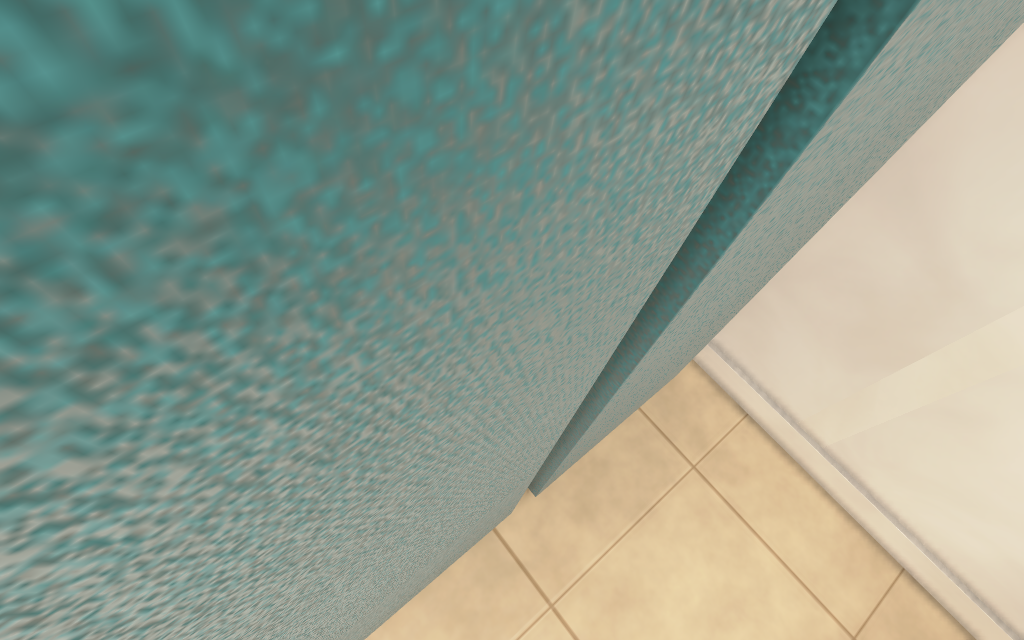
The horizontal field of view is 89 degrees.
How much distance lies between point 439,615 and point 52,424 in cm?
149.6

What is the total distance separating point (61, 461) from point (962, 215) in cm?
127.5

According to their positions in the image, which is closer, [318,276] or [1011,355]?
[318,276]

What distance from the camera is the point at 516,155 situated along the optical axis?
0.14 m

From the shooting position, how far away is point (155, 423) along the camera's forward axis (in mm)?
122

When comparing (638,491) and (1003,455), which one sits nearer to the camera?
(1003,455)

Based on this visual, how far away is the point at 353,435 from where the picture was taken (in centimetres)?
21.2

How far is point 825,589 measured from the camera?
150.3 cm

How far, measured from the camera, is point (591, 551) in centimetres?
149.3

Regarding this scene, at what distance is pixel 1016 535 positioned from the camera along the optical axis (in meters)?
1.23

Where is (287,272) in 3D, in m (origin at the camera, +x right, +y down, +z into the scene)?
(-0.049, -0.010, 0.113)

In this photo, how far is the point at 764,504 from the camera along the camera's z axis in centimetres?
160.1

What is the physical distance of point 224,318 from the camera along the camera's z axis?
0.364 feet

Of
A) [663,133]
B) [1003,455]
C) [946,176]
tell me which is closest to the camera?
[663,133]

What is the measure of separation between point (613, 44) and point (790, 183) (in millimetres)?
328

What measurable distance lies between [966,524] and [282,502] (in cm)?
171.8

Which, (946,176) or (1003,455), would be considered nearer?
(946,176)

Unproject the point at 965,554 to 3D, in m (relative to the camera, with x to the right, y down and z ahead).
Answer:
(1.190, 0.615, 1.371)

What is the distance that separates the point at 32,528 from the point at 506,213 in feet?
0.46

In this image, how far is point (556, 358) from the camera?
35.7cm

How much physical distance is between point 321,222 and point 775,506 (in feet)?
5.96

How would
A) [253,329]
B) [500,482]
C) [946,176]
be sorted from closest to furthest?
[253,329] → [500,482] → [946,176]

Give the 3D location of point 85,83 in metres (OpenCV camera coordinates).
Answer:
(-0.052, -0.029, 0.064)
